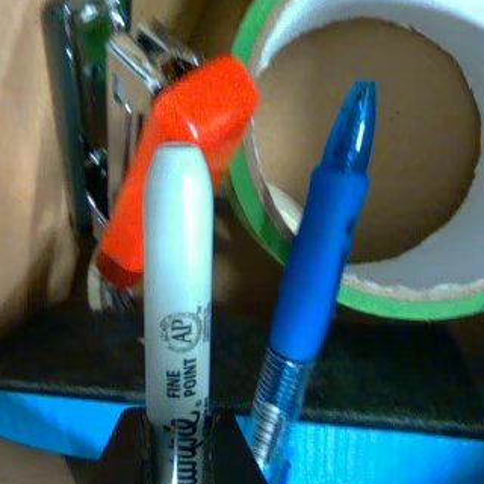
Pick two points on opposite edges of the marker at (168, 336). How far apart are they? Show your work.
True size ≈ 1.0 cm
Endpoints: (144, 336), (209, 336)
Size in pixels = 209 - 144 = 65 px
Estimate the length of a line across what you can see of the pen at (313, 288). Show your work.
True size ≈ 1.1 cm
Endpoints: (281, 280), (334, 294)
Size in pixels = √((334 - 281)² + (294 - 280)²) = 55 px
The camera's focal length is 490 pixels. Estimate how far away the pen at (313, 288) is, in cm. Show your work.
Depth = focal length × true size / size in pixels = 490 × 1.1 / 55 = 9.8 cm
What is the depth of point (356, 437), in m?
0.117
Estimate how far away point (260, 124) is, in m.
0.170
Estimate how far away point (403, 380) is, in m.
0.126
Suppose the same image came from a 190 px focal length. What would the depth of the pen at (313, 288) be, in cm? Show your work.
Depth = focal length × true size / size in pixels = 190 × 1.1 / 55 = 3.8 cm
